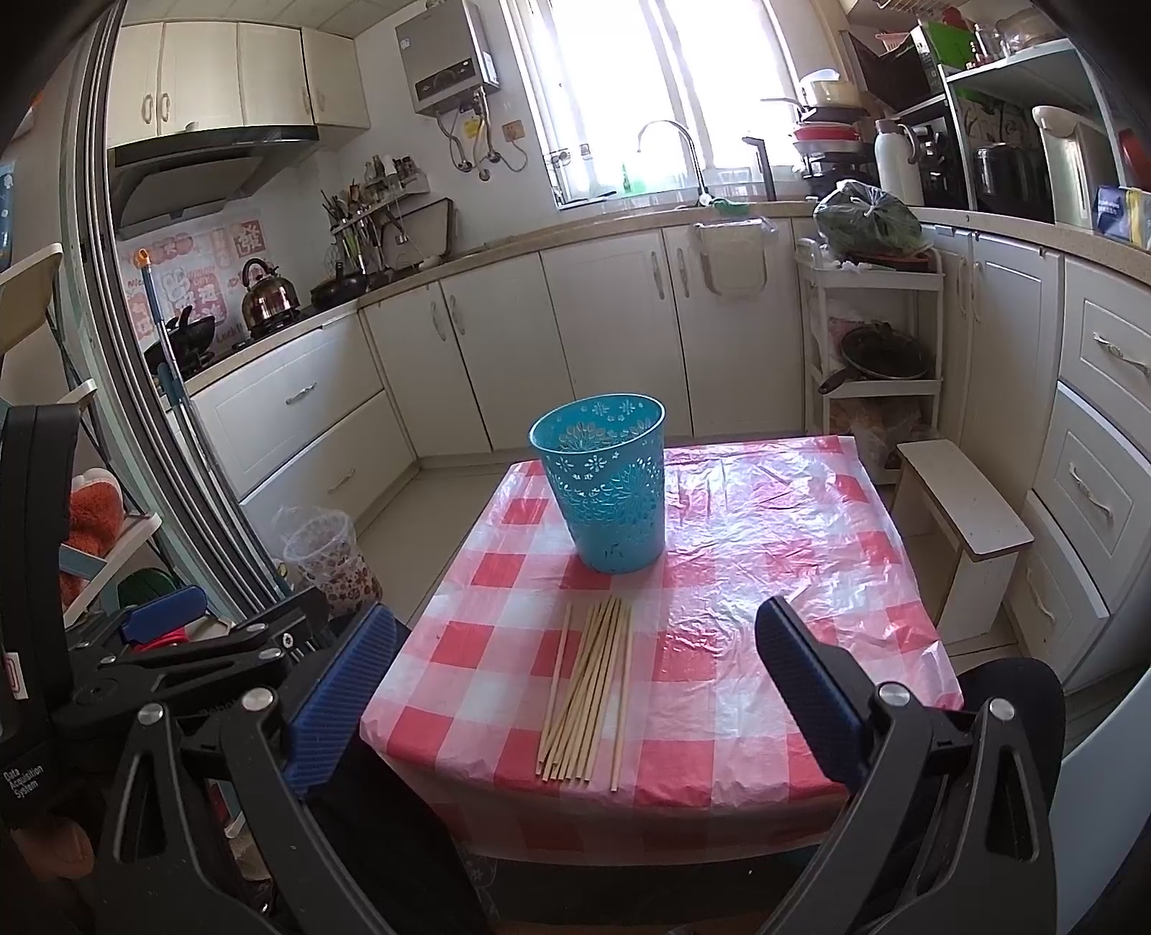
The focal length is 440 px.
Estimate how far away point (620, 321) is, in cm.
124.3
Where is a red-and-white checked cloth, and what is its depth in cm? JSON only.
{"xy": [721, 777], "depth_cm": 24.7}
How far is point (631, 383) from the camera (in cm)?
134.8
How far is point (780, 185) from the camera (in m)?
1.263
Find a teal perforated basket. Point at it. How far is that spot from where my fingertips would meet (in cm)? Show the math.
Where the fingertips would meet: pixel (579, 604), depth ≈ 12.9 cm
Teal perforated basket: pixel (613, 495), depth ≈ 40.2 cm
Forward = object depth - fingertip depth = 40.2 - 12.9 = 27.3 cm
Right of the fingertips ≈ 3.3 cm
Down from the fingertips ≈ -2.5 cm
Total distance = sqrt(forward^2 + right^2 + down^2) = sqrt(27.3^2 + 3.3^2 + (-2.5)^2) = 27.6 cm
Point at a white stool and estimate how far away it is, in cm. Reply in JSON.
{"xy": [941, 491], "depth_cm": 63.1}
